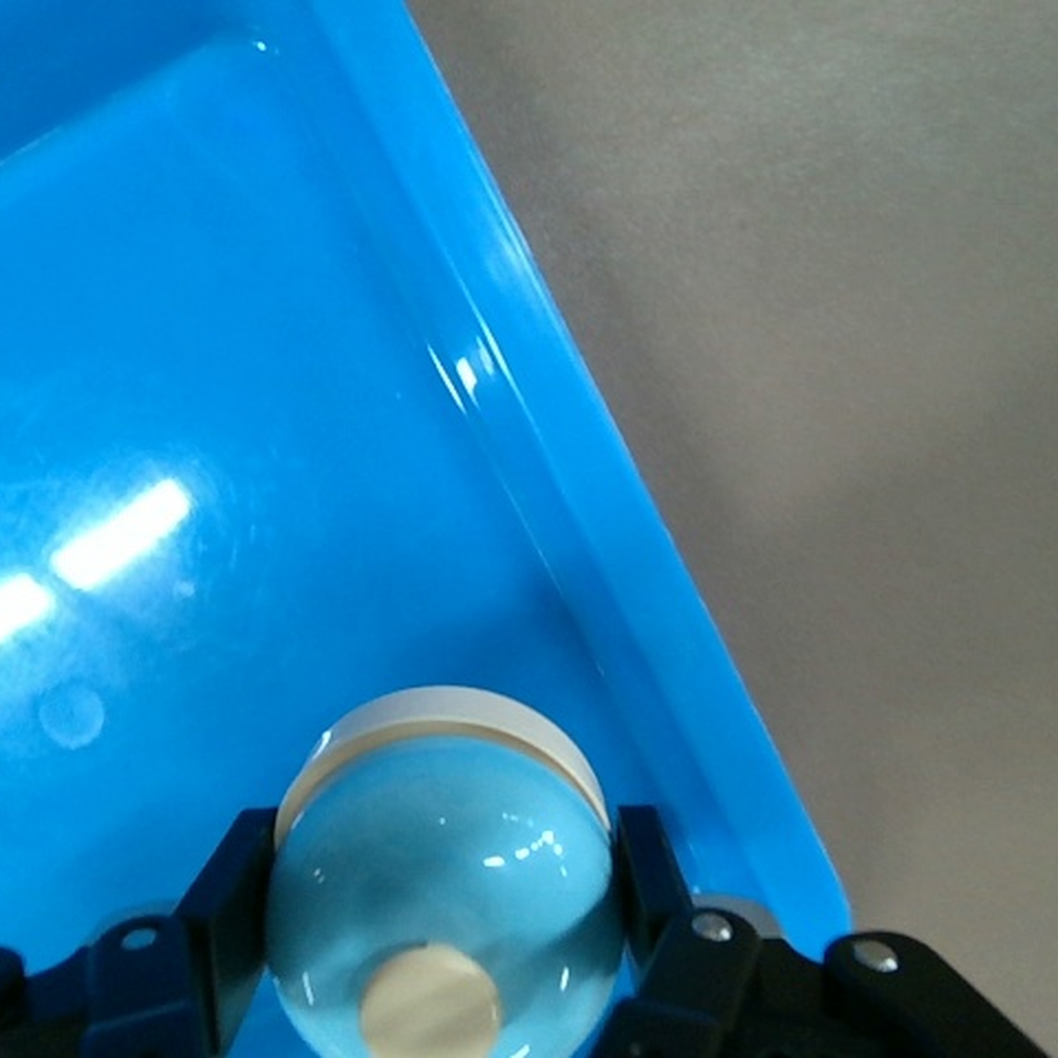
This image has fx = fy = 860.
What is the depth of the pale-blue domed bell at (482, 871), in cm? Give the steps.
Physical size ≈ 5.2 cm
Edges: (272, 871), (613, 871)
Size in the image = 613 - 272 = 341 px
Distance = focal length × physical size / size in the image = 860 × 5.2 / 341 = 13.1 cm
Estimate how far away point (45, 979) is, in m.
0.111
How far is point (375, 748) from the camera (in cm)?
13.7
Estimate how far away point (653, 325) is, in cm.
18.1
